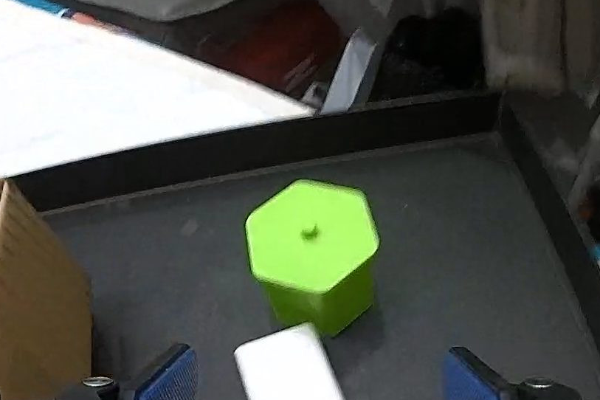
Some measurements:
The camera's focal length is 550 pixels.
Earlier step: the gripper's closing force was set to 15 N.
How far does the camera sit from the tray seen at <474, 265>? Give it in cm.
25.3 centimeters
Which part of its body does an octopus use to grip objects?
An octopus grips objects with the suckers on its arms.
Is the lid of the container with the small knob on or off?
The lid is on.
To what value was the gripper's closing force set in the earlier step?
15 N
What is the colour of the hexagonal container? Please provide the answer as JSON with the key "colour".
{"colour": "green"}
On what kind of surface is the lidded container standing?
It is standing on a dark, flat surface with a raised black rim.
